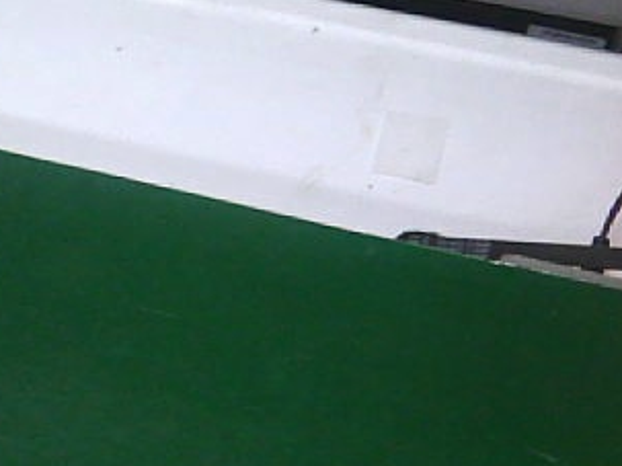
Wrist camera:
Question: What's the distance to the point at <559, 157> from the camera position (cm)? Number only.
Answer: 47.8

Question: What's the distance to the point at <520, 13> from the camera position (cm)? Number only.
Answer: 52.2

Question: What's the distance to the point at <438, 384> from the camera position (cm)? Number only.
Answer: 33.2

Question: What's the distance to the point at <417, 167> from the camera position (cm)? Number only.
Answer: 47.3

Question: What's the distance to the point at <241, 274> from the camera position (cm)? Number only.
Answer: 35.6

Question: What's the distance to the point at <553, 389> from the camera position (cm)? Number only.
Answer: 33.2

